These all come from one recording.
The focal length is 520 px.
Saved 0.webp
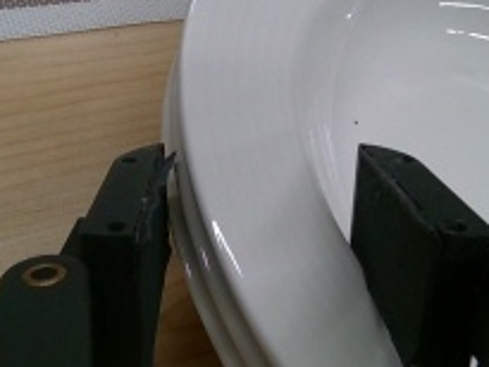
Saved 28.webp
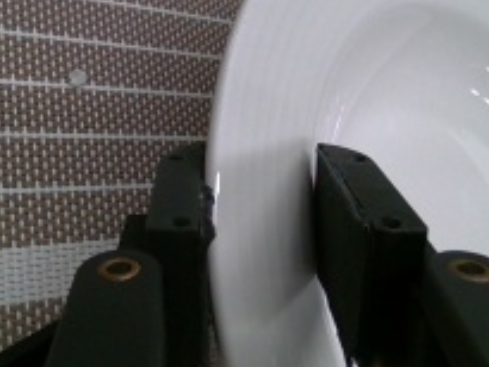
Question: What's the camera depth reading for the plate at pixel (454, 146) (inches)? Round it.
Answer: 7 in.

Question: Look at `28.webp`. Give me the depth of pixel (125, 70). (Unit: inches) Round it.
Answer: 5 in.

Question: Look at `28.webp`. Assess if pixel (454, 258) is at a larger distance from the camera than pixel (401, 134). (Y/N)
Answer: N.

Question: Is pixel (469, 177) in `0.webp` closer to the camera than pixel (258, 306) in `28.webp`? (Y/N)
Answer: N.

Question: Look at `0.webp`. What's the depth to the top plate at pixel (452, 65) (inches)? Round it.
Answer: 7 in.

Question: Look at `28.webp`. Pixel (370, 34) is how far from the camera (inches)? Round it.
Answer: 5 in.

